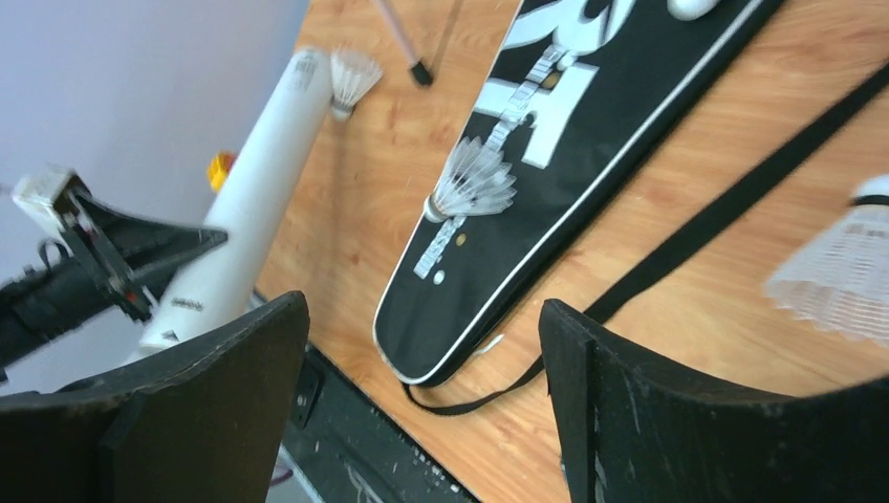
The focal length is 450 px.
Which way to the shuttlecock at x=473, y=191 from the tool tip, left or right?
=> Right.
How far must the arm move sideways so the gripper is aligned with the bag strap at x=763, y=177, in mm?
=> 196 mm right.
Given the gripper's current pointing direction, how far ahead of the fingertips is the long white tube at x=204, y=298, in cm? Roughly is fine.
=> Approx. 13 cm.
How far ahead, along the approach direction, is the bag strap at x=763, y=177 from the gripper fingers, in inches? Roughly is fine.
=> Approx. 5 in.
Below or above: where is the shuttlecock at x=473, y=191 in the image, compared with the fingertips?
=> Above.
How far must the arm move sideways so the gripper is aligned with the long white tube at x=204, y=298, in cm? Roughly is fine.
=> 19 cm left.
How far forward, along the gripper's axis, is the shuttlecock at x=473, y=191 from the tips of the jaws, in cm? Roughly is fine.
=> Approx. 18 cm.
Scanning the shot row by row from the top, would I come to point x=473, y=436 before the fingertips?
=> No.
